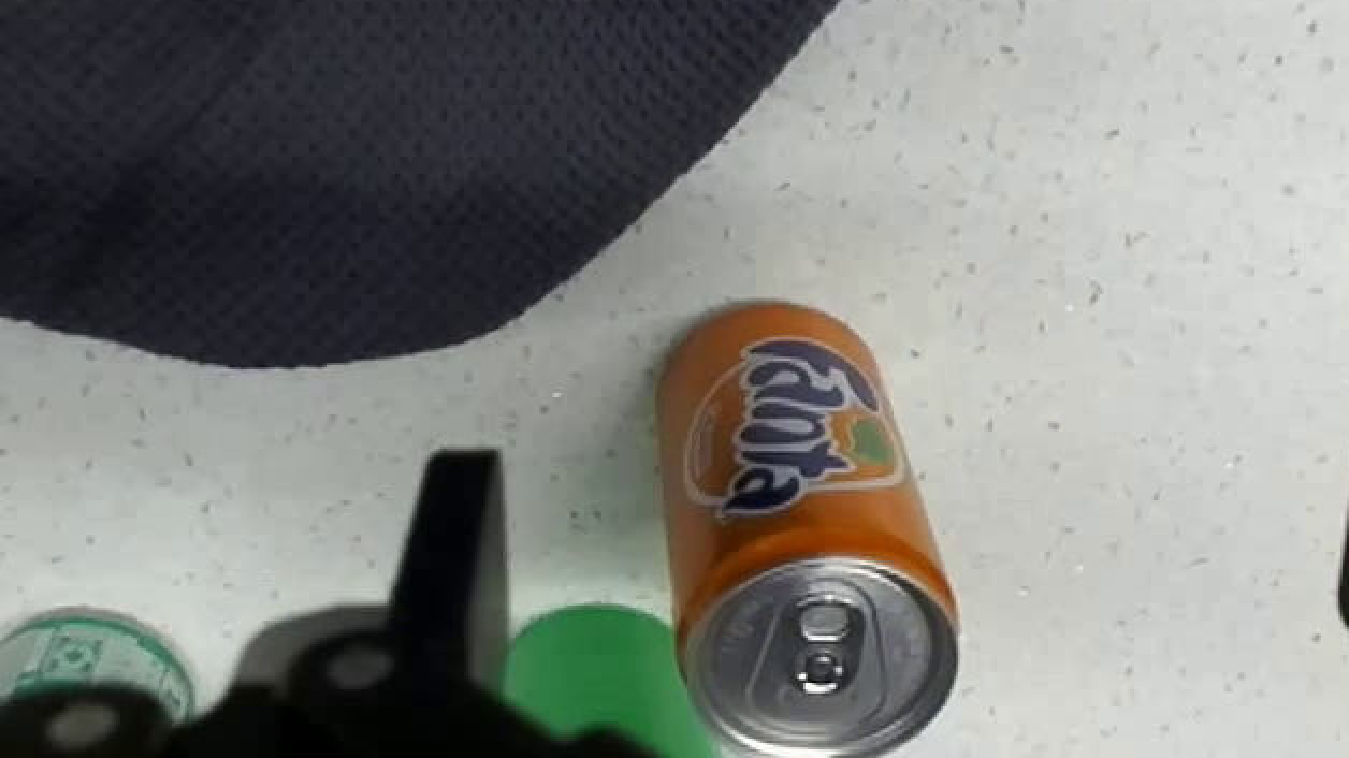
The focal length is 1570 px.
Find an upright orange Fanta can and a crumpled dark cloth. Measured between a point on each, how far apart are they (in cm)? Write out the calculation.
Upright orange Fanta can: at (780, 456), depth ≈ 32.8 cm
Crumpled dark cloth: at (209, 3), depth ≈ 29.9 cm
Gap in the image plane ≈ 14.2 cm
Depth gap = 32.8 - 29.9 = 2.9 cm
Straight-line distance = √(gap in the image plane² + depth gap²) = √(14.2² + 2.9²) = 14.5 cm
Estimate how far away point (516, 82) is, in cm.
31.9
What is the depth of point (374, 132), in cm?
31.9
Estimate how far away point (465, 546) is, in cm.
13.5
